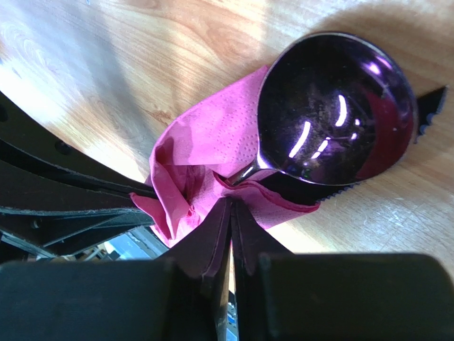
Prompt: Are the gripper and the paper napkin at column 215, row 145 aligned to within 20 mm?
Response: no

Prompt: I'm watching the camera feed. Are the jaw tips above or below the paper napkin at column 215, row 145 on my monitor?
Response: below

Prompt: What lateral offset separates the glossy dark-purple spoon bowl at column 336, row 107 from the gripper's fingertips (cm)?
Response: right 2.5 cm

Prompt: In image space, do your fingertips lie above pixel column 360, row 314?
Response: yes

